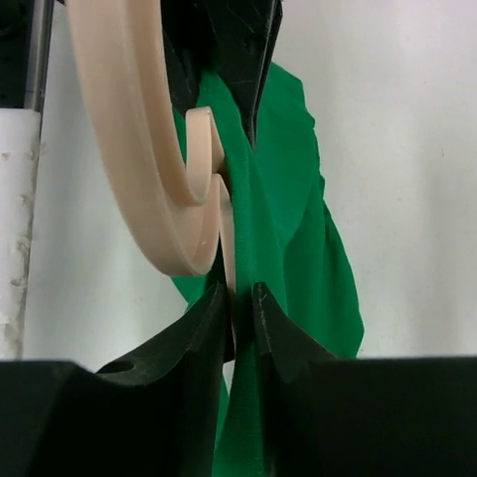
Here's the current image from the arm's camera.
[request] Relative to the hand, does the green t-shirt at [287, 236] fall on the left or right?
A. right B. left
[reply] A
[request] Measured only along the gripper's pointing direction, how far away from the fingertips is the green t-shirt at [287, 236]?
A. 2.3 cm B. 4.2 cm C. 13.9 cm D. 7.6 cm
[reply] C
